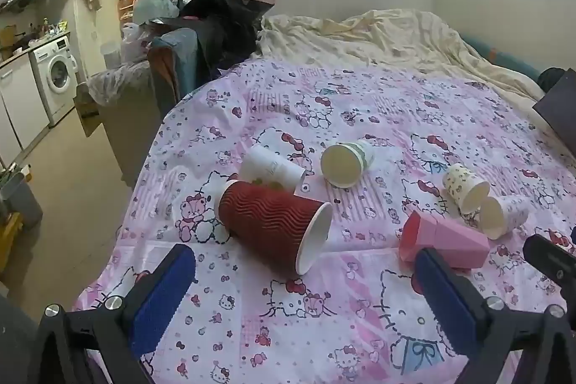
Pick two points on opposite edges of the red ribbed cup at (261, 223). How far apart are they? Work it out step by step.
Actual size ~ 13.5 cm
Endpoints: (218, 211), (324, 241)
Size in the image = sqrt((324 - 218)**2 + (241 - 211)**2) = 110 px
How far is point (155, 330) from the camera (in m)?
0.066
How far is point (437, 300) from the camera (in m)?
0.080
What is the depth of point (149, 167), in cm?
40.3
